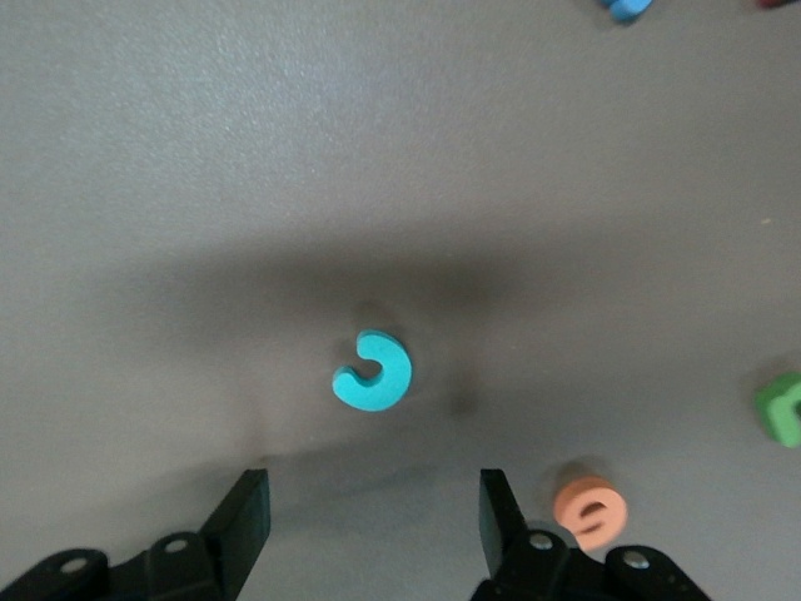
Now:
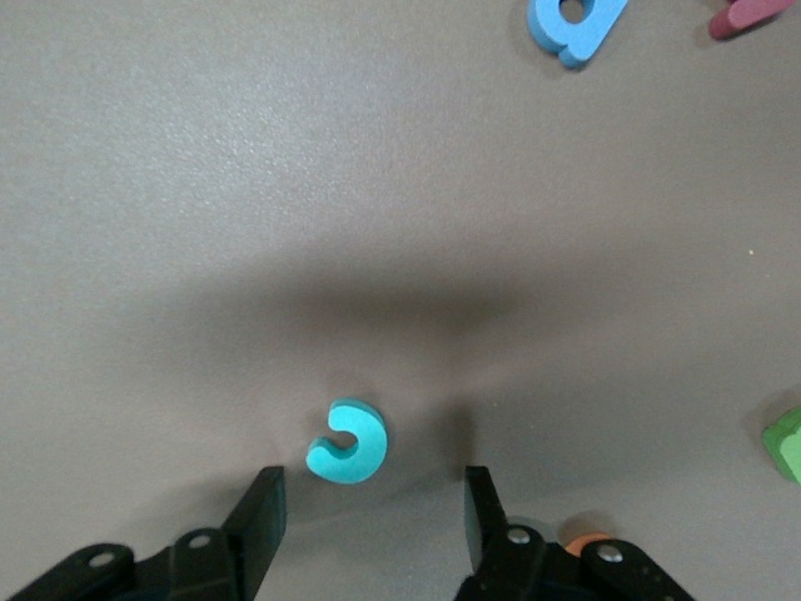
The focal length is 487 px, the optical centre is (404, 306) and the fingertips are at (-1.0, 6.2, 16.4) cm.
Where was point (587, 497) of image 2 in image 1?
[587, 445]
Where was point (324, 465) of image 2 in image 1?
[350, 392]
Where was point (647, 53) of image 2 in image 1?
[695, 12]
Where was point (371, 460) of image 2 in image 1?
[394, 389]
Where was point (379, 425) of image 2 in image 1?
[405, 356]
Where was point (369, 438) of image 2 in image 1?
[395, 368]
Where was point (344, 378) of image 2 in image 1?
[373, 310]
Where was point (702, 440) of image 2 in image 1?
[699, 397]
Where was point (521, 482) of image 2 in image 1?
[529, 425]
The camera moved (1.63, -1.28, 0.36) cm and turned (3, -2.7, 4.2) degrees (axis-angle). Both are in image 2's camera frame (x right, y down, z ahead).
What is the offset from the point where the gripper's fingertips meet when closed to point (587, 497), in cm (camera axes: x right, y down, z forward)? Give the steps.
Same point in image 1: (587, 445)
Lens distortion: small
Without the rotation = (587, 445) rotated by (-3, 2.7, -4.2) degrees = (628, 461)
Parallax in x = 628 - 587 = 41 px
Pixels from centre = 628 - 404 = 224 px
Depth = (focal length * move right - pixels from centre * move ahead) / parallax = (487 * 1.63 - 224 * 0.36) / 41 = (793.81 - 80.64) / 41 = 713.17 / 41 = 17.4 cm
Right of the camera = (x - centre x) * depth / focal length = (587 - 404) * 17.4 / 487 = 6.5 cm
Down from the camera = (y - centre y) * depth / focal length = (497 - 306) * 17.4 / 487 = 6.8 cm
Offset = (right, down, depth) - fingertips = (6.5, 6.8, 17.4) - (-1.0, 6.2, 16.4) = (7.5, 0.6, 1.0) cm
Between the fingers? no
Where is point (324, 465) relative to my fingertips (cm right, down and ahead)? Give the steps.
Same point in image 1: (350, 392)
Lens distortion: small
Without the rotation = (350, 392) rotated by (-3, 2.7, -4.2) degrees = (380, 421)
Parallax in x = 380 - 324 = 56 px
Pixels from centre = 380 - 404 = -24 px
Depth = (focal length * move right - pixels from centre * move ahead) / parallax = (487 * 1.63 - (-24) * 0.36) / 56 = (793.81 - (-8.64)) / 56 = 802.45 / 56 = 14.3 cm
Right of the camera = (x - centre x) * depth / focal length = (324 - 404) * 14.3 / 487 = -2.3 cm
Down from the camera = (y - centre y) * depth / focal length = (465 - 306) * 14.3 / 487 = 4.7 cm
Offset = (right, down, depth) - fingertips = (-2.3, 4.7, 14.3) - (-1.0, 6.2, 16.4) = (-1.3, -1.5, -2.1) cm
Between the fingers? maybe
